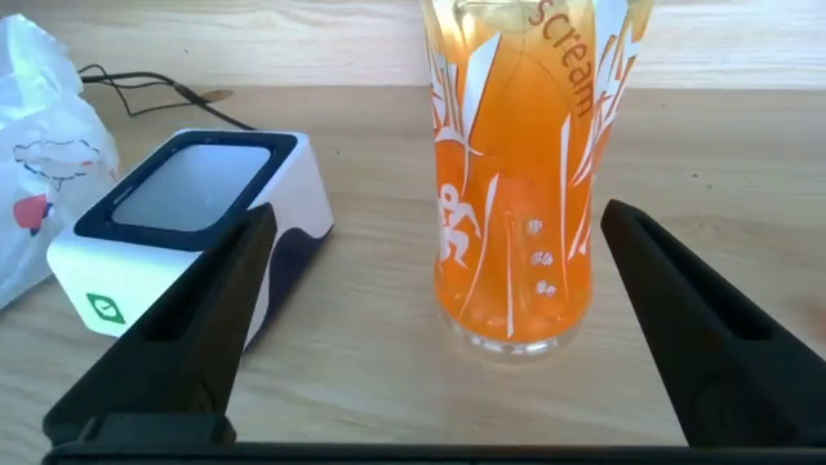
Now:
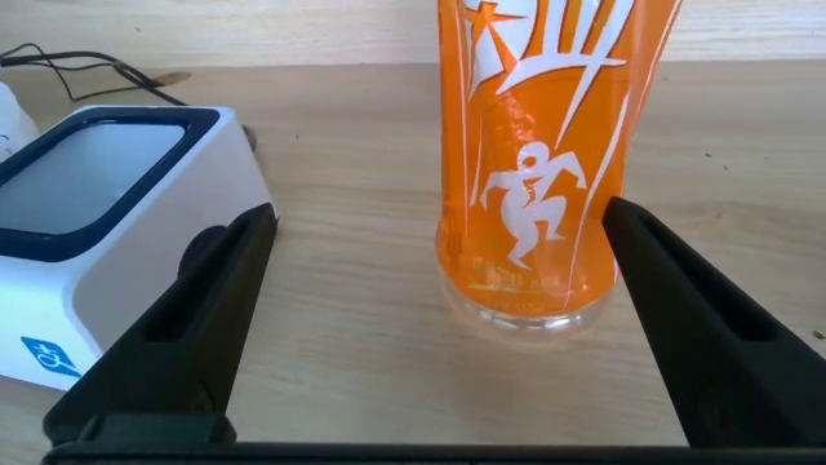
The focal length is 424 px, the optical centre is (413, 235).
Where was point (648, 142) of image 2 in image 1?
[645, 163]
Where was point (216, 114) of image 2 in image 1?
[294, 139]
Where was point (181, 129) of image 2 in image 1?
[267, 152]
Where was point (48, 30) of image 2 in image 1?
[106, 51]
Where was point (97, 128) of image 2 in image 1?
[194, 149]
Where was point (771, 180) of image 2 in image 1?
[746, 197]
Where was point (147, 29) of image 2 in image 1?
[195, 51]
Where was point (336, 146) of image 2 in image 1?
[373, 162]
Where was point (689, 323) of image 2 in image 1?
on the gripper
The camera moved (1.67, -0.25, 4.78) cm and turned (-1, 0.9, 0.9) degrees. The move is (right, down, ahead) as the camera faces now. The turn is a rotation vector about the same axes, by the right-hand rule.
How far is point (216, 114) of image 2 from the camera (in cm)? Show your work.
Match in image 1: (294, 139)
Lens distortion: small
Without the rotation = (294, 139) rotated by (1, -0.9, -0.9) degrees = (285, 133)
Shift in x = 285 - 216 = 69 px
Pixels from centre = 285 - 413 = -128 px
Depth = (focal length · move right - pixels from centre · move ahead) / shift = (424 · 1.67 - (-128) · 4.78) / 69 = (708.08 - (-611.84)) / 69 = 1319.92 / 69 = 19.1 cm
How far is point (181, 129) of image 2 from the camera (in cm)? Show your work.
Match in image 1: (267, 152)
Lens distortion: small
Without the rotation = (267, 152) rotated by (1, -0.9, -0.9) degrees = (258, 146)
Shift in x = 258 - 181 = 77 px
Pixels from centre = 258 - 413 = -155 px
Depth = (focal length · move right - pixels from centre · move ahead) / shift = (424 · 1.67 - (-155) · 4.78) / 77 = (708.08 - (-740.9)) / 77 = 1448.98 / 77 = 18.8 cm
